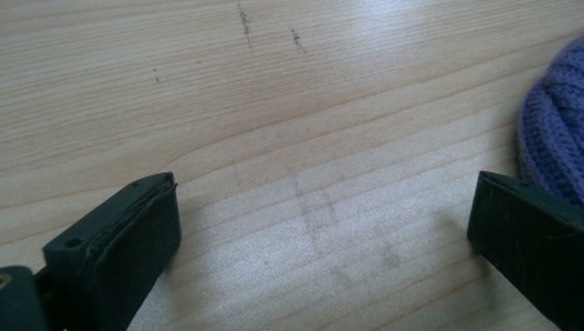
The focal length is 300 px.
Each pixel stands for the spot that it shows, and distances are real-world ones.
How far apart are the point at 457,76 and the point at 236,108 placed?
0.311ft

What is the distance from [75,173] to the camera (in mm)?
108

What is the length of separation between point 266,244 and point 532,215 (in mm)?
70

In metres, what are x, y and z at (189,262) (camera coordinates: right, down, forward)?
(-0.033, 0.031, 0.094)

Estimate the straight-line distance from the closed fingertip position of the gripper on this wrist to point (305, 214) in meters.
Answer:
0.016

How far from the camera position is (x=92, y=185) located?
106 millimetres

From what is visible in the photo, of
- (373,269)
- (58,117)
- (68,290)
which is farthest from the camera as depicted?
(58,117)

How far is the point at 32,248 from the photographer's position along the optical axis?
0.096 m

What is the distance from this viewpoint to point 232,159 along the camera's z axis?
110 millimetres

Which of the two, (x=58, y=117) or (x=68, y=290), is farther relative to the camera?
(x=58, y=117)

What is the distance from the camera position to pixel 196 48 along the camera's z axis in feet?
0.443

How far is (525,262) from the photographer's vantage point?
6.9cm

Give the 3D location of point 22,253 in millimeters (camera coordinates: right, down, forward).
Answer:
(-87, 28, 95)

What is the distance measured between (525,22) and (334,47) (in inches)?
3.70

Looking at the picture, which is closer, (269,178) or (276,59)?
(269,178)

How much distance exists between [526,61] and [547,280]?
109 mm

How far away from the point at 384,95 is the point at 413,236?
2.27 inches

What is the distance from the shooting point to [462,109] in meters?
0.119

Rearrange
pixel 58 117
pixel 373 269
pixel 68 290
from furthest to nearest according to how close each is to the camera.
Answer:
pixel 58 117 → pixel 373 269 → pixel 68 290

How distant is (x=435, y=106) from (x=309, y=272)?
0.270 feet

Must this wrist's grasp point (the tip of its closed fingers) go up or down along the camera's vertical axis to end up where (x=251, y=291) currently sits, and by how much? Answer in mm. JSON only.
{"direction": "down", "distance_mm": 31}

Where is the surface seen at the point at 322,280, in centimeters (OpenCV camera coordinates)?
(0.9, 3.5, 9.1)

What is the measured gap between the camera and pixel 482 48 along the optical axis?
0.441ft

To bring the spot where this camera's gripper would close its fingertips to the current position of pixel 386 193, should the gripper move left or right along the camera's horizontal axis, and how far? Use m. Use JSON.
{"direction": "right", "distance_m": 0.023}

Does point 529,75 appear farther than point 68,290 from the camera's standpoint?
Yes

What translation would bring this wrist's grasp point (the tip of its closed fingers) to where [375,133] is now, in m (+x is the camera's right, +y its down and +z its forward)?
(0.022, -0.020, 0.001)

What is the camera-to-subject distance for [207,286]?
0.299 ft
